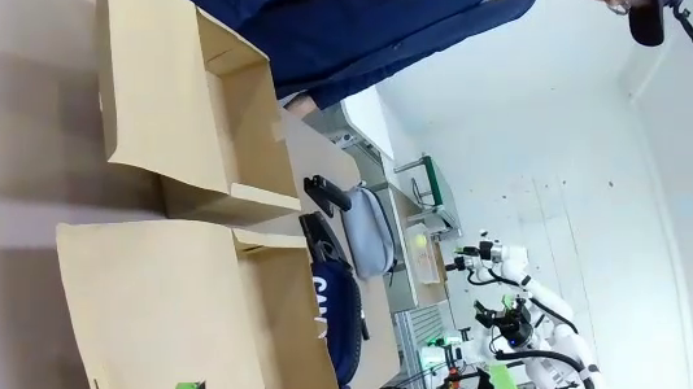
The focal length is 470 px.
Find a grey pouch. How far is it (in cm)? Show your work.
Position in the image: (367, 228)
Edges: (357, 186), (379, 274)
Apparent size = sqrt((379 - 357)^2 + (274 - 186)^2) = 91 px
Physical size ≈ 22.4 cm
Distance = focal length * physical size / apparent size = 470 * 22.4 / 91 = 115.7 cm
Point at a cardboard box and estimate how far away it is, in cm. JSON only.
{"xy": [174, 302], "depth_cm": 36.1}
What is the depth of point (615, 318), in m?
3.050
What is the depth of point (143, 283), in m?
0.336
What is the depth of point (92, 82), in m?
0.424
